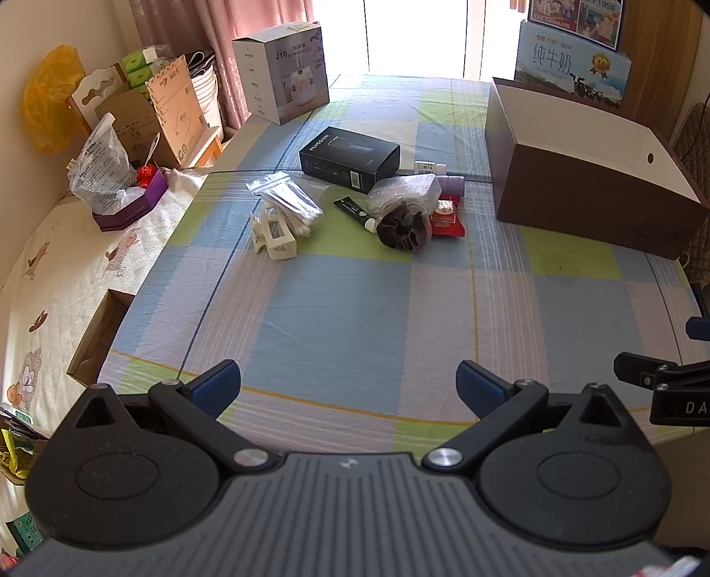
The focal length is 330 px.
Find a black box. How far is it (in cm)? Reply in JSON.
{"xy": [349, 160], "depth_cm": 42.8}
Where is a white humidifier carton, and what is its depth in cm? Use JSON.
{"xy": [284, 71], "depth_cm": 51.2}
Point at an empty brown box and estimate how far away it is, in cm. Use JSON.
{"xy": [590, 195], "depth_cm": 31.6}
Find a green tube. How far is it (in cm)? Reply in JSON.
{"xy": [355, 210], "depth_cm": 41.0}
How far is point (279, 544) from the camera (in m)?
0.04
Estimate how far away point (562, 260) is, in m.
0.35
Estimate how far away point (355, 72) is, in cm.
75.1
